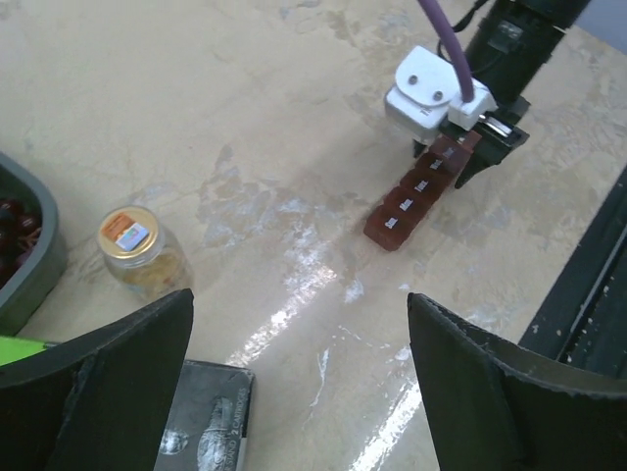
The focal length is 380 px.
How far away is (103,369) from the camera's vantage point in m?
0.09

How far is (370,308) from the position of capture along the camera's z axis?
0.34m

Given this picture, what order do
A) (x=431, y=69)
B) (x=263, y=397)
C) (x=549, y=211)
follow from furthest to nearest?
(x=549, y=211), (x=263, y=397), (x=431, y=69)

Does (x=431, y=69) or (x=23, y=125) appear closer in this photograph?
(x=431, y=69)

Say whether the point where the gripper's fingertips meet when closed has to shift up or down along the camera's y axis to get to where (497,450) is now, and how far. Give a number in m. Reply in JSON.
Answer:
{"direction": "down", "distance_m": 0.018}

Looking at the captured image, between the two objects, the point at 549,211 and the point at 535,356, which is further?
the point at 549,211

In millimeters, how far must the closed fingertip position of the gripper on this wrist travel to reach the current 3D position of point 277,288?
191

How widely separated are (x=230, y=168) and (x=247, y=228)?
7.0cm

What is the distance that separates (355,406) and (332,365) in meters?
0.04

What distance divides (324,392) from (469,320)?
0.483 feet

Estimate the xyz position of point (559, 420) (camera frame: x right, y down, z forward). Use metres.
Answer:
(0.036, 0.027, 0.057)

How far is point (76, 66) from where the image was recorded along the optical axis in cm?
41.8

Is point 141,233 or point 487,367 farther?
point 141,233

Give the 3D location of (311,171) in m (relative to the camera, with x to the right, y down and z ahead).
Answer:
(-0.009, -0.069, 0.395)

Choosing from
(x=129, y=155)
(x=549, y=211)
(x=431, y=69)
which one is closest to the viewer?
(x=431, y=69)

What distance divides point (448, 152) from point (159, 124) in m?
0.30

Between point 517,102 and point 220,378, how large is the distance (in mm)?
307

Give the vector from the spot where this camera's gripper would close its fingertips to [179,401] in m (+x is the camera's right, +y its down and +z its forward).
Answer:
(-0.081, 0.079, 0.093)

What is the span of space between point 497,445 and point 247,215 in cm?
31.3

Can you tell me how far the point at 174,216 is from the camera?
0.35 m

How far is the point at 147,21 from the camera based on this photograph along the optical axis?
0.46 m

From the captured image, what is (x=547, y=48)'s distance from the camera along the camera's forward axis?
273 millimetres

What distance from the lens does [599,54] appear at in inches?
21.31

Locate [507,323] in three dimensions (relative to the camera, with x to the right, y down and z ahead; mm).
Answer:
(173, 78, 349)

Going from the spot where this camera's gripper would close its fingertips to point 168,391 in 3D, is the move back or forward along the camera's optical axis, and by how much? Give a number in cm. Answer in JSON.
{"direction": "back", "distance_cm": 2.6}

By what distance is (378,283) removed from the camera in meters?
0.35

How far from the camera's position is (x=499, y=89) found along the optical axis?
289 millimetres
